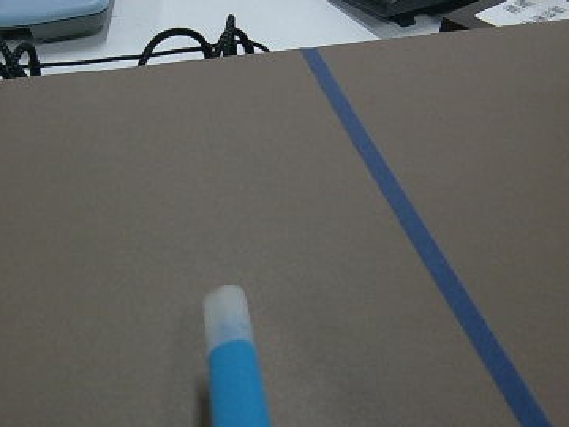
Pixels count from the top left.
1. Distance of the spot at pixel (226, 331) from the lens? A rough figure will do.
Approx. 9 inches
2. how far away is the spot at pixel (8, 407) from the camera in this shot
A rough figure will do.
Approx. 10 inches
3. What's the distance to the spot at pixel (163, 111) from the camera position? A rough figure will do.
Approx. 15 inches
4. What depth would a depth sensor at the camera report for the spot at pixel (214, 336)? A rough figure will do.
Approx. 9 inches
5. Which is the more distant of the spot at pixel (547, 116) and the spot at pixel (561, 242)?
The spot at pixel (547, 116)
